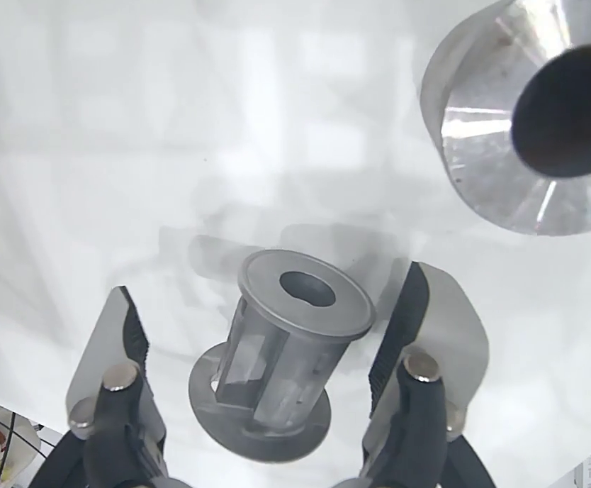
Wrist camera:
Of the point at (326, 450) and the small metal spool at (289, 359), nearest the camera position is the small metal spool at (289, 359).
Depth-wise, of the point at (144, 282) and the point at (406, 200), the nearer is the point at (406, 200).
A string stretched from the point at (79, 51) to the small metal spool at (289, 359) would measure 12.4 cm.
The estimated distance from the point at (385, 86) to the point at (406, 200) is 3.5 cm.
The depth of the point at (385, 86) is 9.8 cm.
From the camera's viewpoint, the closer of the point at (79, 51) and the point at (60, 193) is the point at (79, 51).
A string stretched from the point at (144, 282) to the point at (326, 450) would measure 13.7 cm.
By my estimate, the point at (572, 479) is 87.1 cm from the camera.
